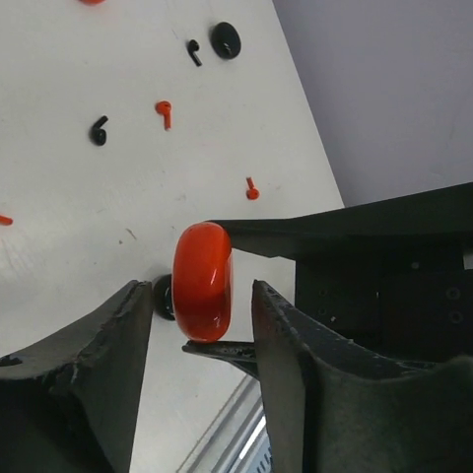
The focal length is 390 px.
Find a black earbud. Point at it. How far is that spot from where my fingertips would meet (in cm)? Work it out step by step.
Where the fingertips would meet: pixel (199, 287), depth: about 14.9 cm
Black earbud: pixel (97, 133), depth: about 36.9 cm
Ahead = object depth - fingertip depth = 36.9 - 14.9 = 22.0 cm
Right of the fingertips: about -9.8 cm
Down from the fingertips: about -12.0 cm
Distance = sqrt(ahead^2 + right^2 + down^2) = sqrt(22.0^2 + (-9.8)^2 + (-12.0)^2) = 26.9 cm
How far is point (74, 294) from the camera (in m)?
0.339
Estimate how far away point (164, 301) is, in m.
0.391
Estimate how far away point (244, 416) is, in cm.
48.4
